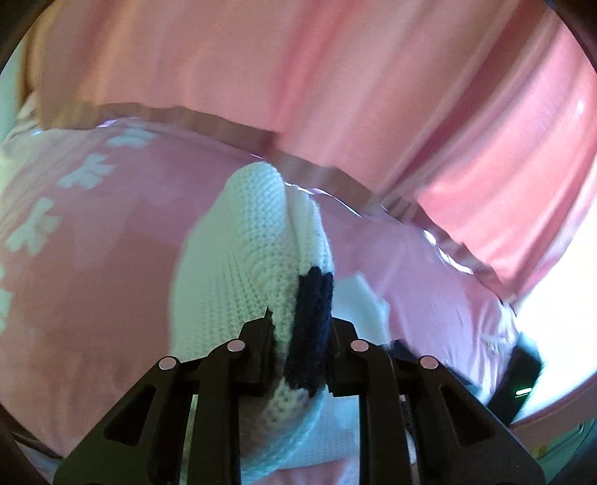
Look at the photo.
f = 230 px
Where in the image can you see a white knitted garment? (243,269)
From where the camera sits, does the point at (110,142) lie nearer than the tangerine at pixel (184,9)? No tangerine in this image
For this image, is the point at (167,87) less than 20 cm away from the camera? No
